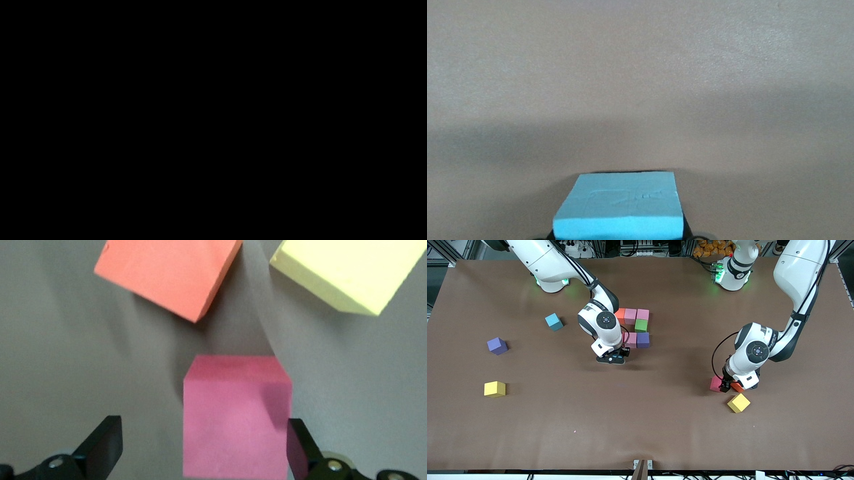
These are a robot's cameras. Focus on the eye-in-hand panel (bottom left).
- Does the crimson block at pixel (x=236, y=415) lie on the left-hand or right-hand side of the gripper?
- Right
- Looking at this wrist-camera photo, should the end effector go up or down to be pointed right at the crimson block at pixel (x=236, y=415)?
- Up
